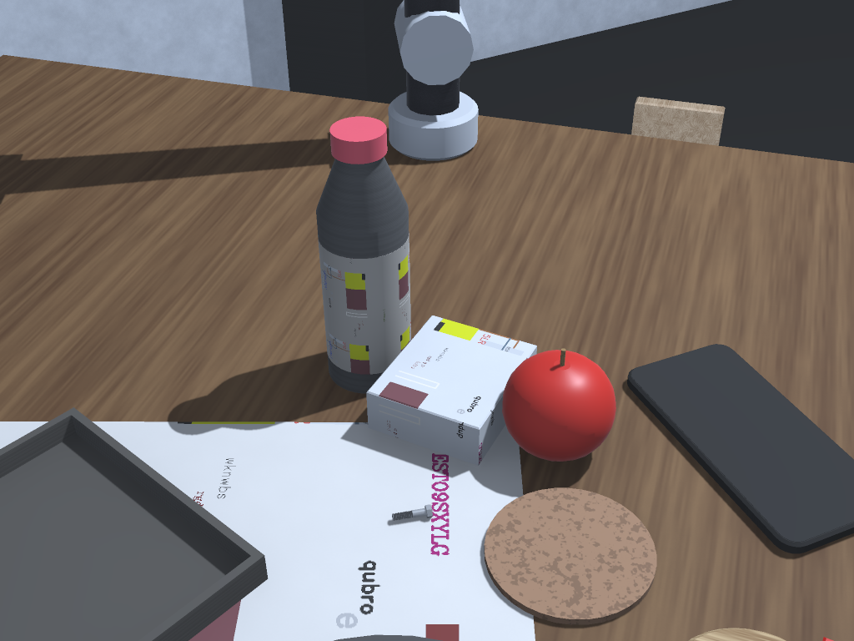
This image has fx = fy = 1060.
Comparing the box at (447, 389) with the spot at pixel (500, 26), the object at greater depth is the spot at pixel (500, 26).
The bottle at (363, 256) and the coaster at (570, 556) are 19.2 centimeters apart.
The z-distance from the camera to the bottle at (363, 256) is 57.6 centimeters.
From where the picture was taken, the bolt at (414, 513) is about 54.9 centimeters away.
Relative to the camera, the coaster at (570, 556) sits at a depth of 52.6 centimeters.
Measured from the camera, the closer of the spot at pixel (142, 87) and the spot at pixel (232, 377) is the spot at pixel (232, 377).
